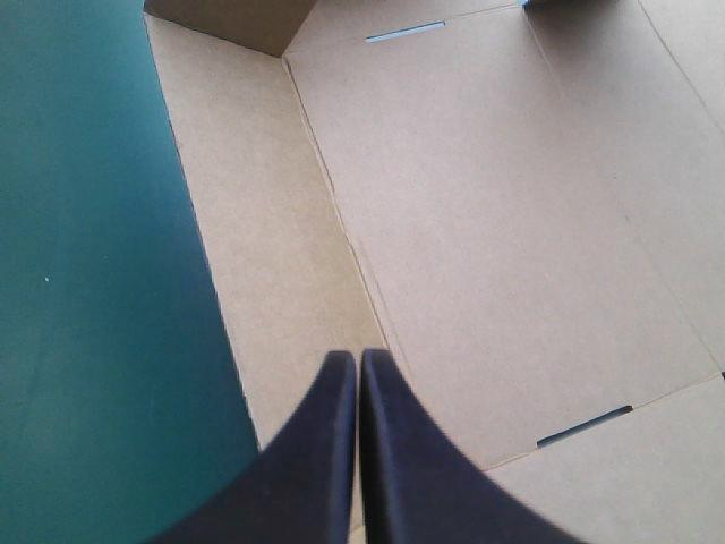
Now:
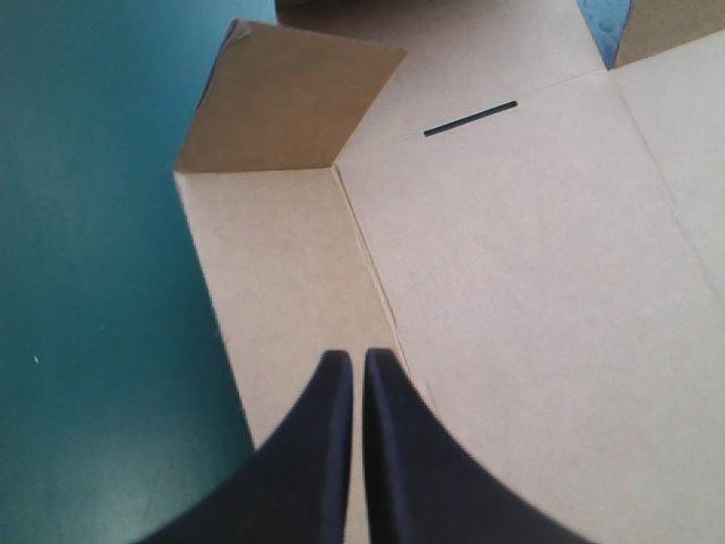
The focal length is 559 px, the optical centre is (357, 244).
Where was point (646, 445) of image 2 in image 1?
[553, 326]
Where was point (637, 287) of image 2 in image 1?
[534, 219]
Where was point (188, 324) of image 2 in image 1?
[171, 249]
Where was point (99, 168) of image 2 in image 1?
[114, 152]
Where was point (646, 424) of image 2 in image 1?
[551, 311]
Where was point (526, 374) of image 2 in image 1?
[449, 278]
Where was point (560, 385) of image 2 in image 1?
[477, 285]
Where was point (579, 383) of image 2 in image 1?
[493, 283]
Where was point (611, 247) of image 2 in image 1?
[511, 195]
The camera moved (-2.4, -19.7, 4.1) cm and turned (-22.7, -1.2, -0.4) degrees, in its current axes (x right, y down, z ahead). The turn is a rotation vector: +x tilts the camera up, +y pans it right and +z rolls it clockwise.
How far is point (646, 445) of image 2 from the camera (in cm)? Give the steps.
In image 1: (553, 326)
Lens distortion: small
Corrected for the turn = (553, 326) rotated by (22.7, 1.2, 0.4) degrees = (571, 102)
Parallax in y = 102 - 445 = -343 px
Pixels from centre = 102 - 244 = -142 px
Depth = (focal length · move down - pixels from centre · move ahead) / parallax = (559 · (-19.7) - (-142) · 4.1) / (-343) = (-11012.3 - (-582.2)) / (-343) = -10430.1 / (-343) = 30.4 cm
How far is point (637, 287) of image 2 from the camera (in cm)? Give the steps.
In image 1: (534, 219)
Lens distortion: small
Corrected for the turn = (534, 219) rotated by (22.7, 1.2, 0.4) degrees = (567, -19)
Parallax in y = -19 - 287 = -306 px
Pixels from centre = -19 - 244 = -263 px
Depth = (focal length · move down - pixels from centre · move ahead) / parallax = (559 · (-19.7) - (-263) · 4.1) / (-306) = (-11012.3 - (-1078.3)) / (-306) = -9934 / (-306) = 32.5 cm
